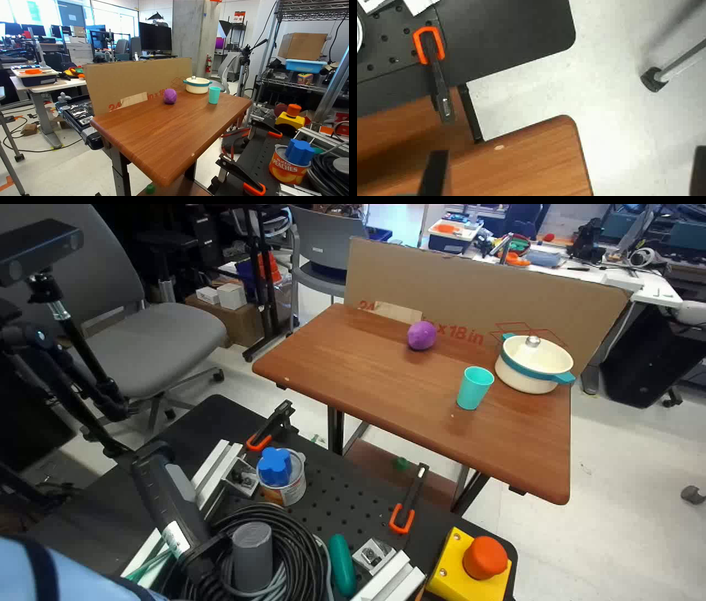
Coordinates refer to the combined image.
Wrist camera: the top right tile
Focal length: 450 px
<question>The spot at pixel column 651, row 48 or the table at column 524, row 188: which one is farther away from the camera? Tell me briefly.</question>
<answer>Looks like the spot at pixel column 651, row 48.</answer>
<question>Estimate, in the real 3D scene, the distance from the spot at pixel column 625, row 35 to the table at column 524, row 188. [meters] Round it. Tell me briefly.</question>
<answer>Just about 0.9 metres.</answer>
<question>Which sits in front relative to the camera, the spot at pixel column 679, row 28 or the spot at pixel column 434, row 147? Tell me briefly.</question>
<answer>The closer one is the spot at pixel column 434, row 147.</answer>
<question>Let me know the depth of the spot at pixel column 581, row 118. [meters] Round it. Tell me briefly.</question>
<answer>1.3 metres, roughly.</answer>
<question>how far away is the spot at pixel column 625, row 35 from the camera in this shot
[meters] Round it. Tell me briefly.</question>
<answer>Maybe 1.3 metres.</answer>
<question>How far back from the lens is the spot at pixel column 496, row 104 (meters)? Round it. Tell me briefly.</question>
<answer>Maybe 1.3 metres.</answer>
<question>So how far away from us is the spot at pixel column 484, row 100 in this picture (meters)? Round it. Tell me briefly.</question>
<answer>Roughly 1.3 metres from the viewpoint.</answer>
